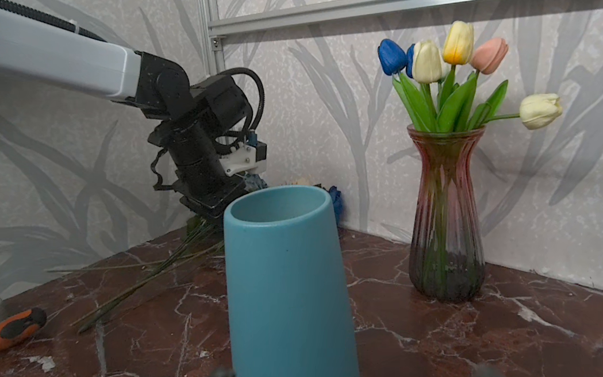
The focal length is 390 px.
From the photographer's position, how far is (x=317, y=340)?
0.255 metres

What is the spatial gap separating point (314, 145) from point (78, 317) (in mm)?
481

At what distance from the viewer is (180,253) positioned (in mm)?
731

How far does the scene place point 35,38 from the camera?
403 millimetres

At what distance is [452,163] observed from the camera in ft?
1.526

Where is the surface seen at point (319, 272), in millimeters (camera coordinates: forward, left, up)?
(249, -13, -49)

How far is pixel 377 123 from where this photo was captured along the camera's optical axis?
712 millimetres

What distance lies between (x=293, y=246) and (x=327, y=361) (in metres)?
0.081

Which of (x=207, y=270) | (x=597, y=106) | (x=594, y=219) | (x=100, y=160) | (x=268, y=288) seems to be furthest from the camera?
(x=100, y=160)

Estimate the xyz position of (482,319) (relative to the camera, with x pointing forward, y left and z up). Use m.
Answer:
(0.469, -0.227, -0.153)

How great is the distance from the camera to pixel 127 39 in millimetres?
820

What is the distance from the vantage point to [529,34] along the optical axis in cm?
50.5

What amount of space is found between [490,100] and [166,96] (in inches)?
15.56

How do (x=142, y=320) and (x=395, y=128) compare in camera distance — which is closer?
(x=142, y=320)

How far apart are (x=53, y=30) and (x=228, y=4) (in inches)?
21.57

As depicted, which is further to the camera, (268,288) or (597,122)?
(597,122)

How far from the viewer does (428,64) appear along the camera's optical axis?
0.399 metres

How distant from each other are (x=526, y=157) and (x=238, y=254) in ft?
1.612

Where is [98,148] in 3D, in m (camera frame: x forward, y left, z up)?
(0.811, 0.391, 0.076)

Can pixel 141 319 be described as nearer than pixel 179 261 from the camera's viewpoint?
Yes

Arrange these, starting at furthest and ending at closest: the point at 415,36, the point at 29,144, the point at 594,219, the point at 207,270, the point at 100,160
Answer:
the point at 100,160, the point at 29,144, the point at 207,270, the point at 415,36, the point at 594,219

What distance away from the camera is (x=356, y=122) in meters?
0.745

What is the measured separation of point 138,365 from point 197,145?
0.831 ft
